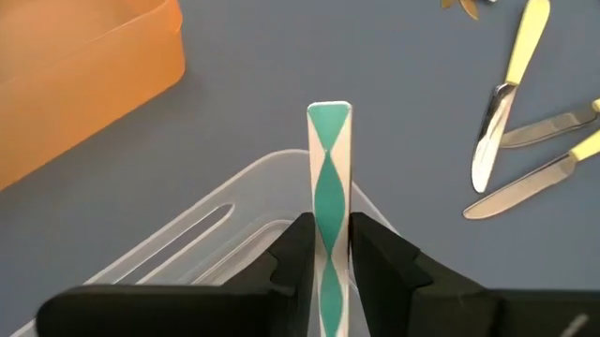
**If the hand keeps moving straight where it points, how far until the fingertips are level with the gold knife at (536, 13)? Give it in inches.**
8.3 in

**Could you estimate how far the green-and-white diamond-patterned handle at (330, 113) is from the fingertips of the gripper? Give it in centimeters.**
3.9 cm

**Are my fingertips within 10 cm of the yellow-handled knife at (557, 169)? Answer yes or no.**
no

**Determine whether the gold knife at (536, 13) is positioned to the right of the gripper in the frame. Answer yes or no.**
yes

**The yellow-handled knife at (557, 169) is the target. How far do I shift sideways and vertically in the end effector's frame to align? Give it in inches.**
right: 7.3 in, down: 0.9 in

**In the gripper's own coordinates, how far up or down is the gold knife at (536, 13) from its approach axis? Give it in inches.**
up: 3.8 in

